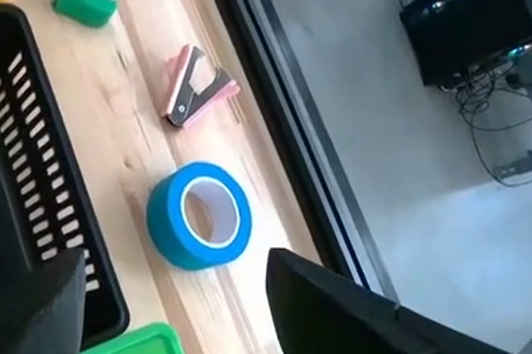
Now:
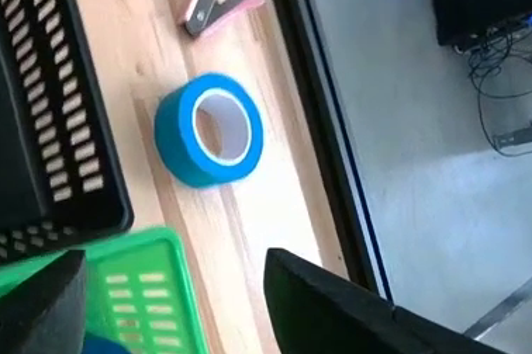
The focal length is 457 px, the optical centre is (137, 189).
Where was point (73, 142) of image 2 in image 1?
[69, 247]
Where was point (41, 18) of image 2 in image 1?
[33, 137]
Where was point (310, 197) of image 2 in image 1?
hidden
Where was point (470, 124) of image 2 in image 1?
[468, 158]
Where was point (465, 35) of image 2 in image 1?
[448, 75]
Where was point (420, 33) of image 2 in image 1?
[404, 76]
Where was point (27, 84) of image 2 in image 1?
[23, 193]
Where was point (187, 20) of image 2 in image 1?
[170, 113]
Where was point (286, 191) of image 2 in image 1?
hidden
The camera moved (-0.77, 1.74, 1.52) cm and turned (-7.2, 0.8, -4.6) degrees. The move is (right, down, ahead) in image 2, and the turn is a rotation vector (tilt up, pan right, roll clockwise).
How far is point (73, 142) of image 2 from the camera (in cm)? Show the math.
Match in image 1: (69, 247)
Lens distortion: small
With the camera's turn undone = (69, 247) rotated by (7.2, -0.8, 4.6) degrees = (61, 184)
Shift in y = 184 − 142 = 42 px
Pixels from centre = 184 − 189 = -5 px
Depth = (focal length × move down − pixels from centre × move ahead) / shift = (457 × 1.74 − (-5) × 1.52) / 42 = (795.18 − (-7.6)) / 42 = 802.78 / 42 = 19.1 cm
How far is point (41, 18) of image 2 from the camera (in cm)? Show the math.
Match in image 1: (33, 137)
Lens distortion: small
With the camera's turn undone = (33, 137) rotated by (7.2, -0.8, 4.6) degrees = (31, 69)
Shift in y = 69 − 18 = 51 px
Pixels from centre = 69 − 189 = -120 px
Depth = (focal length × move down − pixels from centre × move ahead) / shift = (457 × 1.74 − (-120) × 1.52) / 51 = (795.18 − (-182.4)) / 51 = 977.58 / 51 = 19.2 cm
